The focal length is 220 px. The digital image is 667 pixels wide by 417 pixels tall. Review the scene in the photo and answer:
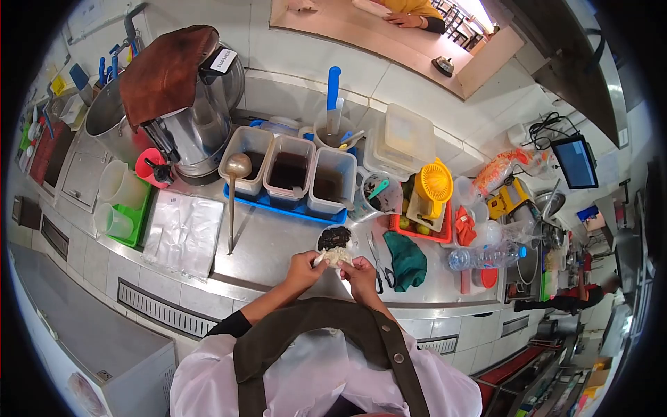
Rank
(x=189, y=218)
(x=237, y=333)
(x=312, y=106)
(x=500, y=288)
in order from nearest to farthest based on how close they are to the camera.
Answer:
(x=237, y=333) → (x=189, y=218) → (x=312, y=106) → (x=500, y=288)

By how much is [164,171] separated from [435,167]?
0.742 m

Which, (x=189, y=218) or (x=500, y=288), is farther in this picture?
(x=500, y=288)

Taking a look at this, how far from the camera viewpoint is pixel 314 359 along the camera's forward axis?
0.683 feet

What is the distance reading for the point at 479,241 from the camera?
636mm

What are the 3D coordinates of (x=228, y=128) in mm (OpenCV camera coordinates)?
(-294, -225, 507)

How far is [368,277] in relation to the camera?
0.462 meters

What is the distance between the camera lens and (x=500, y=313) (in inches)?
69.93

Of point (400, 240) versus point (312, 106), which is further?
point (400, 240)

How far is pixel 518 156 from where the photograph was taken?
579mm

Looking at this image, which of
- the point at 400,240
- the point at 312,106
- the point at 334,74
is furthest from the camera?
the point at 400,240

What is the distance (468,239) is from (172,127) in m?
0.938

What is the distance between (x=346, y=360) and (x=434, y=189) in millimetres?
546

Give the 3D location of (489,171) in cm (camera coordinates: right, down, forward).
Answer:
(60.3, -15.2, 67.0)

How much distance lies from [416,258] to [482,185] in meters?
0.406

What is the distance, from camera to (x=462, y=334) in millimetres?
1529

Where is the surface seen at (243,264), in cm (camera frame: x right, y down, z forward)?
(-26.0, 15.1, 55.3)

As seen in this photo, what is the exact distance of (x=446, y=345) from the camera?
1513 millimetres

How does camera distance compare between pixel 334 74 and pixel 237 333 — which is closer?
pixel 237 333

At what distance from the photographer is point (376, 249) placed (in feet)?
2.196

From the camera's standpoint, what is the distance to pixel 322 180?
0.602 m

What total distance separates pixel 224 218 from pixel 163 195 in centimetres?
23.7

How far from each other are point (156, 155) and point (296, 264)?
0.528 metres
